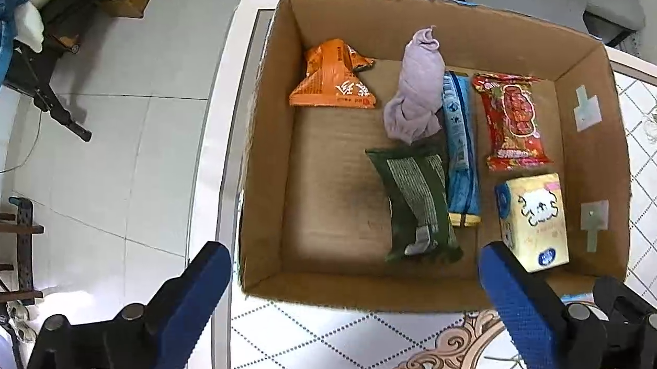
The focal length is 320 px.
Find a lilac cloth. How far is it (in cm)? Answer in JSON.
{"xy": [410, 118], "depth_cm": 30.5}
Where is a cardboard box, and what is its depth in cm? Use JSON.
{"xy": [131, 4], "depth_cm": 112.6}
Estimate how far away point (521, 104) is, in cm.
31.1
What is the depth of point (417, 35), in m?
0.285
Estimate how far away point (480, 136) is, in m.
0.331
